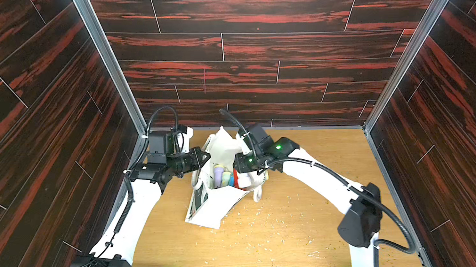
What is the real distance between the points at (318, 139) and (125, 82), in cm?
93.7
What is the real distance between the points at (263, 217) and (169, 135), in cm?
50.5
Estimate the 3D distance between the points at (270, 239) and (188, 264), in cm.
30.2
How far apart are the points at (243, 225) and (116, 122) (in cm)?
73.0
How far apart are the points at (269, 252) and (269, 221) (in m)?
0.114
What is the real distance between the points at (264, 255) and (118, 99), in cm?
89.6
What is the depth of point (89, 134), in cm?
84.0
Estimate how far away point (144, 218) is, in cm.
49.8
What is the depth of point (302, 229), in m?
0.892
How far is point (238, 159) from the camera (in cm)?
73.2
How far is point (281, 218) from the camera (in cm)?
91.5
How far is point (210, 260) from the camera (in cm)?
82.1
